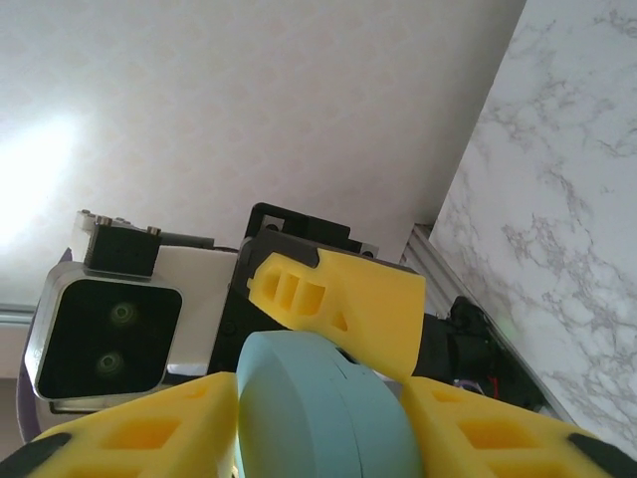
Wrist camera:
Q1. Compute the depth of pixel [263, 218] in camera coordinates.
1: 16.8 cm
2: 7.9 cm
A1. 1

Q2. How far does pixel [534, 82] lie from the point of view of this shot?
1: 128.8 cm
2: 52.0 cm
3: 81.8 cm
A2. 2

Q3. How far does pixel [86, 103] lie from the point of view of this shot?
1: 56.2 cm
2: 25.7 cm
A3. 1

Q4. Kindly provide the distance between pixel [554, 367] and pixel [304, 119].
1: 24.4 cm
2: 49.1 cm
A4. 2

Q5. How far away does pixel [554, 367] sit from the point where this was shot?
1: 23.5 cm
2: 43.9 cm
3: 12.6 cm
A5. 2

